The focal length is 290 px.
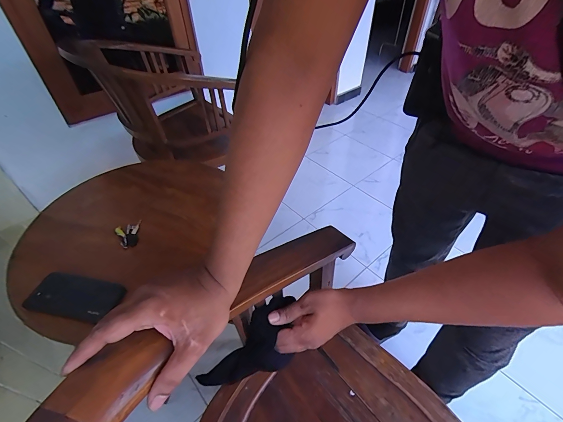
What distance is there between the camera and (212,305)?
12.65 inches

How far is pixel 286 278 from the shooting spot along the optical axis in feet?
1.433

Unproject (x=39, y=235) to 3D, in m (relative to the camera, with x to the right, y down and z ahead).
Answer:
(-0.493, 0.050, 0.590)

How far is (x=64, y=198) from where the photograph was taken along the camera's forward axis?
68.2 centimetres

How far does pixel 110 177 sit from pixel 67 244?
23.0 centimetres

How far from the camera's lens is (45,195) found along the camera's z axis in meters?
1.258

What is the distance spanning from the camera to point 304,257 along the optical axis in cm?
48.0

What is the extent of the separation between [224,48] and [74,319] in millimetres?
1522

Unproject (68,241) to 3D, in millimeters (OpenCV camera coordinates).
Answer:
(-433, 61, 589)

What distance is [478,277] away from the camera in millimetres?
351

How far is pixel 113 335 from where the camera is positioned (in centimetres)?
28.2

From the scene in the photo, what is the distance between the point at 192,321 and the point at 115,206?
48.5 cm

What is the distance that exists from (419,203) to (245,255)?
48.0cm

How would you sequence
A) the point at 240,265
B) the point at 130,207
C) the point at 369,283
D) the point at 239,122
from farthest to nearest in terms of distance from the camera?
the point at 369,283 > the point at 130,207 > the point at 240,265 > the point at 239,122

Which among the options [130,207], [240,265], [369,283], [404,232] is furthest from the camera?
[369,283]

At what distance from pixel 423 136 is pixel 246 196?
0.409 meters

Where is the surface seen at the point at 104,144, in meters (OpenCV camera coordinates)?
(-0.829, -0.310, 1.354)

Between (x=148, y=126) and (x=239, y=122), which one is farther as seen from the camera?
(x=148, y=126)

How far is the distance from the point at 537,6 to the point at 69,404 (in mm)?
462

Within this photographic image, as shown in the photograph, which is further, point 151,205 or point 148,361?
point 151,205

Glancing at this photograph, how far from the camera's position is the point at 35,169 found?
1.183m

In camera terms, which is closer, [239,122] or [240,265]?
[239,122]

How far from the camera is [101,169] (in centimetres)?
143.0
